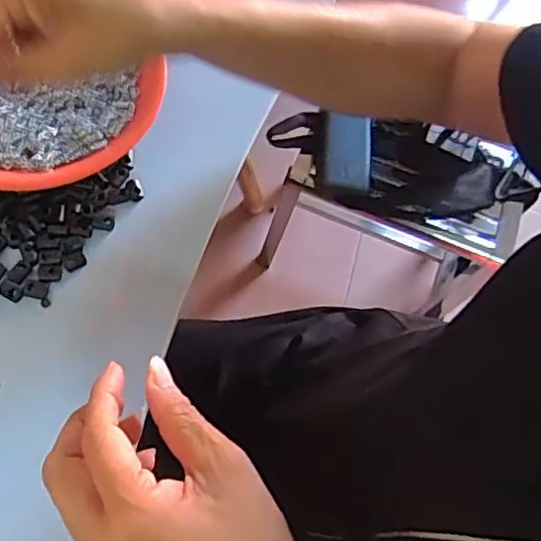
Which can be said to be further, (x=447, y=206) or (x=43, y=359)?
(x=447, y=206)

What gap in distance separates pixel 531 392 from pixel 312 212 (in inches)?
27.39

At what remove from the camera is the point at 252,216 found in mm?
1146

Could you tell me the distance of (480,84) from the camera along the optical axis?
39.7 cm

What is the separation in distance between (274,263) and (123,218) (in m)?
0.730

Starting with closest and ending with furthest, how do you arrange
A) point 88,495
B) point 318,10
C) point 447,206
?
point 88,495 < point 318,10 < point 447,206

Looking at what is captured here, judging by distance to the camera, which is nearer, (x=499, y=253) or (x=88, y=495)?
(x=88, y=495)

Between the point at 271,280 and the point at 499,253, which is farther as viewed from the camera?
the point at 271,280

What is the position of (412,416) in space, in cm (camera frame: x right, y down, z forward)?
(8.4, 8.8, 42.8)

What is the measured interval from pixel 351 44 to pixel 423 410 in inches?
9.17

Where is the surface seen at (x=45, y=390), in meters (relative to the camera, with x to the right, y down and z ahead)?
(-0.134, 0.071, 0.355)

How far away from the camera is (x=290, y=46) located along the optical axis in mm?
341

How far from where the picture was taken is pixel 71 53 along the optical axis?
0.890 ft

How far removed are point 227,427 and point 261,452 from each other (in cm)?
3.6

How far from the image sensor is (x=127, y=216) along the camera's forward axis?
40.1 centimetres

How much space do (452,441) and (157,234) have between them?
222 millimetres

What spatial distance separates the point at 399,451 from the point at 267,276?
71.7 centimetres

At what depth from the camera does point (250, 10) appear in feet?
1.023

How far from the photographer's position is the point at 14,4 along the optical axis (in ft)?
0.858

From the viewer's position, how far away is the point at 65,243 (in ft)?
1.252

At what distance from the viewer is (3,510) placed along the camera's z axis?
32.4 centimetres

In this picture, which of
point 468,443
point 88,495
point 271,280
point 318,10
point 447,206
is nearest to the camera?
point 88,495

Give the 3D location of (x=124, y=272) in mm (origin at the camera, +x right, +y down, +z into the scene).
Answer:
(-96, 1, 388)
